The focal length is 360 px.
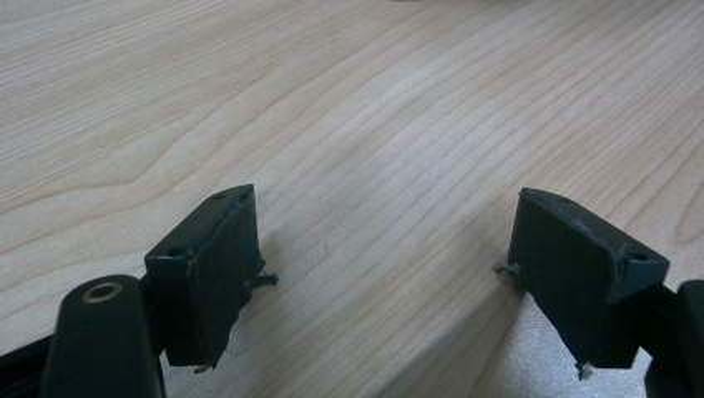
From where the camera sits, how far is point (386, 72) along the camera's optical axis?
14.2 centimetres

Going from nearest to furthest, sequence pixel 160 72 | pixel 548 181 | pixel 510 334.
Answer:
1. pixel 510 334
2. pixel 548 181
3. pixel 160 72

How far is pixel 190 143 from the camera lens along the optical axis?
12.8 centimetres

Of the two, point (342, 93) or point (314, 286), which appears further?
point (342, 93)

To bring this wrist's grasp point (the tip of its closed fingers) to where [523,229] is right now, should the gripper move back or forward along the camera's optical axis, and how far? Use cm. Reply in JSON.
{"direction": "back", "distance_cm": 2.6}

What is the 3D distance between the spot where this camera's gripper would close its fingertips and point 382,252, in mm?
9

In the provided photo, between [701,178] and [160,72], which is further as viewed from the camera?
[160,72]

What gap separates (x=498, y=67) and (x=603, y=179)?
58mm

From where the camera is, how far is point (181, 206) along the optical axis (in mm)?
118

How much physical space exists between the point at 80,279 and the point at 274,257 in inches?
2.30

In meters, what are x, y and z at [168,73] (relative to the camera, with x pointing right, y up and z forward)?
(-0.073, 0.050, 0.143)

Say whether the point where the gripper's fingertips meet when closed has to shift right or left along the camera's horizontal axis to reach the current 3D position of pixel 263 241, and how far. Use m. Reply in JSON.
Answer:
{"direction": "left", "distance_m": 0.037}

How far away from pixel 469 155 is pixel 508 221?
2.7cm

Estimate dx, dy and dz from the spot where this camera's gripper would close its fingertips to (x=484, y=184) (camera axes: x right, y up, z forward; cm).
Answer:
(3.4, 1.2, 0.7)

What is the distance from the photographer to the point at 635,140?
127 mm

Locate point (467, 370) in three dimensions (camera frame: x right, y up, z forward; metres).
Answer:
(0.031, -0.046, 0.096)

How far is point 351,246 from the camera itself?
0.112 m

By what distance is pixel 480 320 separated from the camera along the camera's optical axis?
0.102 metres

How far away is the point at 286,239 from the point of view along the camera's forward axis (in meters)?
0.113

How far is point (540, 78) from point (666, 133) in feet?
0.155

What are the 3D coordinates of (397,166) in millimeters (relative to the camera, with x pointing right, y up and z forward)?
(16, 11, 124)

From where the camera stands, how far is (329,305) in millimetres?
104

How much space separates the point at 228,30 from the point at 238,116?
0.048m

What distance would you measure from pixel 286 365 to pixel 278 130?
0.257 ft

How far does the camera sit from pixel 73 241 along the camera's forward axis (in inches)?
4.43

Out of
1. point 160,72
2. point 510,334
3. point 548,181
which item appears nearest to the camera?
point 510,334
